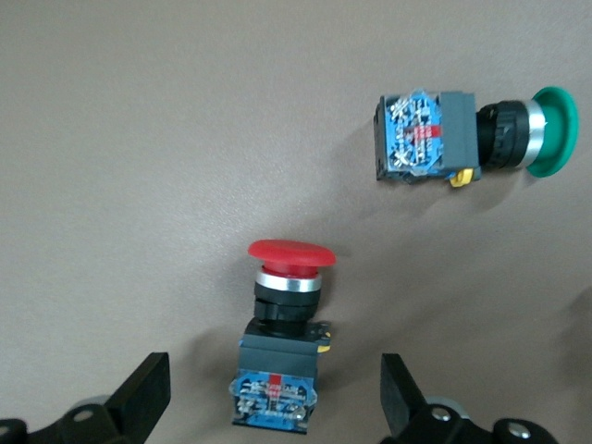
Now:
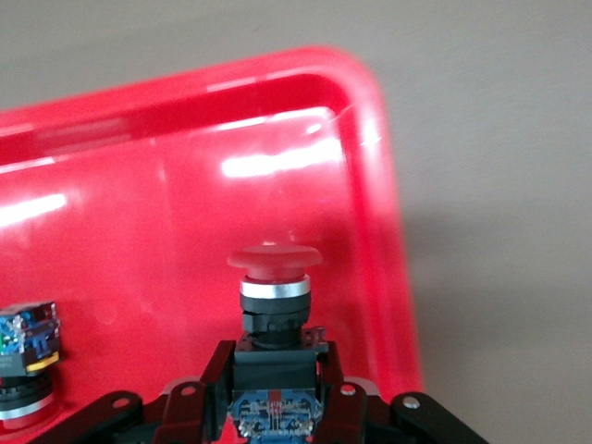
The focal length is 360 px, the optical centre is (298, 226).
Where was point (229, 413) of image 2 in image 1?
on the gripper
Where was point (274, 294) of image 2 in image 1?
moved
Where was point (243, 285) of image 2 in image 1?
moved
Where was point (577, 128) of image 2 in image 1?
[11, 309]
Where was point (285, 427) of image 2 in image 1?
moved
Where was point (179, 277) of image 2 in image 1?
out of view
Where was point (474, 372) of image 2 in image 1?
out of view
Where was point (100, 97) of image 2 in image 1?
out of view
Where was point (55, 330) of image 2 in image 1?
out of view
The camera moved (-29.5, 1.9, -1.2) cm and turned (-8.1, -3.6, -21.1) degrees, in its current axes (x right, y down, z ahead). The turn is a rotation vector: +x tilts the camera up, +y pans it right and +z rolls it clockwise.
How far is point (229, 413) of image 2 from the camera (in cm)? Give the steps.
Same point in image 1: it moves with the camera, so can't triangulate
Estimated depth ≈ 13.9 cm
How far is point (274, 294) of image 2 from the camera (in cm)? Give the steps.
Same point in image 1: it moved, so can't triangulate
Estimated depth ≈ 13.8 cm
